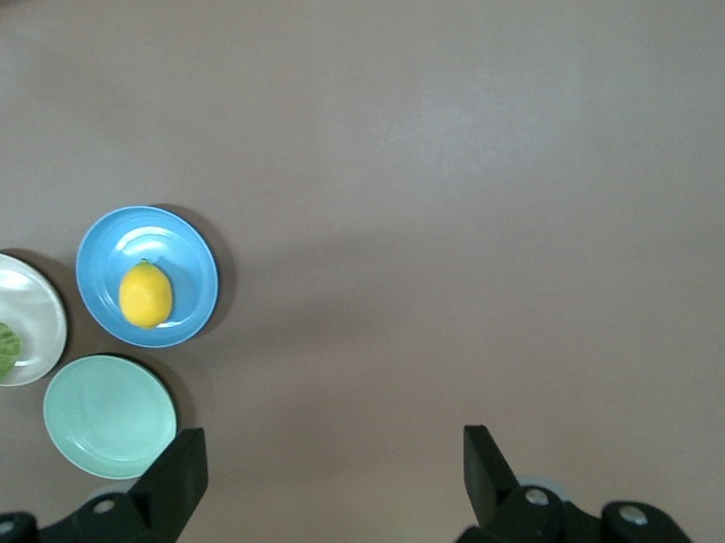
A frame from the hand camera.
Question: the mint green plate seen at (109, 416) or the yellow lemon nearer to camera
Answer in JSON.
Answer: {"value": "yellow lemon"}

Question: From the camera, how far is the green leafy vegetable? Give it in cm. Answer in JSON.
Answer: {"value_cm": 61.6}

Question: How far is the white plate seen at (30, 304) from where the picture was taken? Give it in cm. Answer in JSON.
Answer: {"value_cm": 61.6}

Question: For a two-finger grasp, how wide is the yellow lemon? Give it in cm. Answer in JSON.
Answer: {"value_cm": 7.4}

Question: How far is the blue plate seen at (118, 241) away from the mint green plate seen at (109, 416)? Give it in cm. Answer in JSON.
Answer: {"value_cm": 26.5}

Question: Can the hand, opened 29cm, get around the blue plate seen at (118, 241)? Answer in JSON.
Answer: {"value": true}

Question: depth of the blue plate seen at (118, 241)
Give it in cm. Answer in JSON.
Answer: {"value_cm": 59.0}

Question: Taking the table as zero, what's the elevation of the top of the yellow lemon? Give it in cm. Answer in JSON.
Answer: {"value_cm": 7.3}

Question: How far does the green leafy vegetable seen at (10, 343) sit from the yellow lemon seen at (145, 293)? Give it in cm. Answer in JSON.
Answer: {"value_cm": 25.1}

